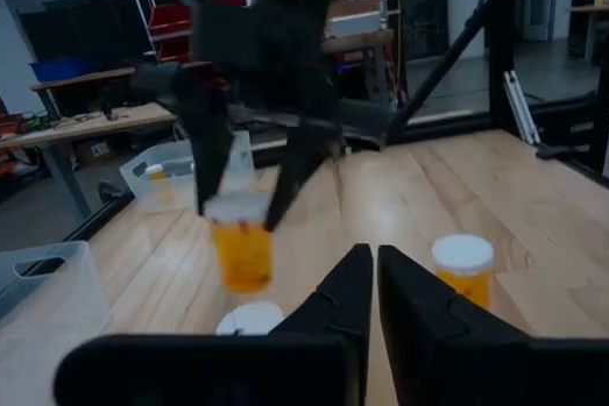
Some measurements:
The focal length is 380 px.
Taking rightward in the camera view as positive, is the sideways position of the white cap at pixel (462, 250) minus that of the gripper negative or positive? Positive.
Would the right arm have the shorter reach to the white cap at pixel (462, 250), if arms stood at the photo's left and right edges? Yes.
